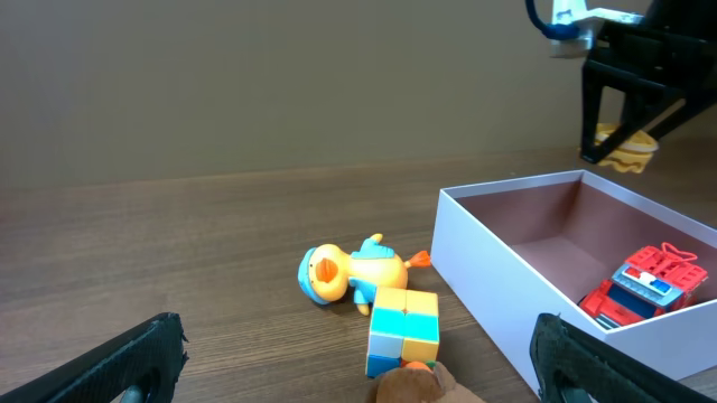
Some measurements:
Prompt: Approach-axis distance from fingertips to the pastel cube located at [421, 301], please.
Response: 15.0 cm

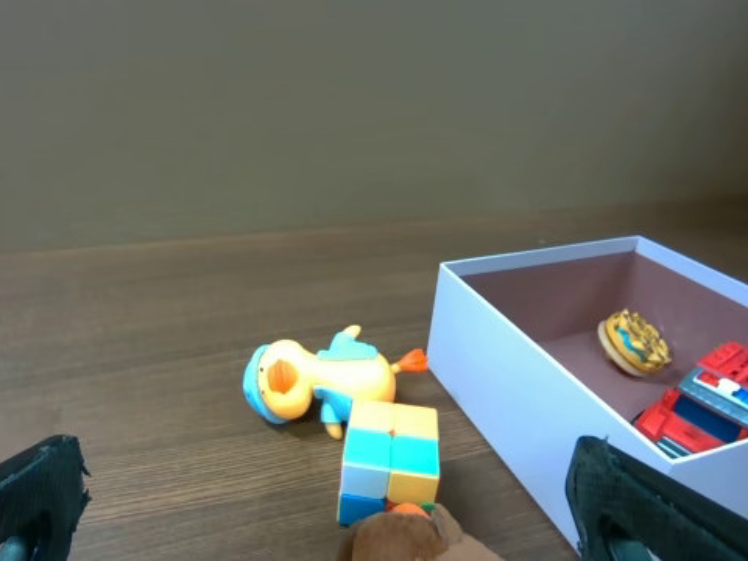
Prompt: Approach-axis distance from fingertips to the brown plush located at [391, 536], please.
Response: 6.9 cm

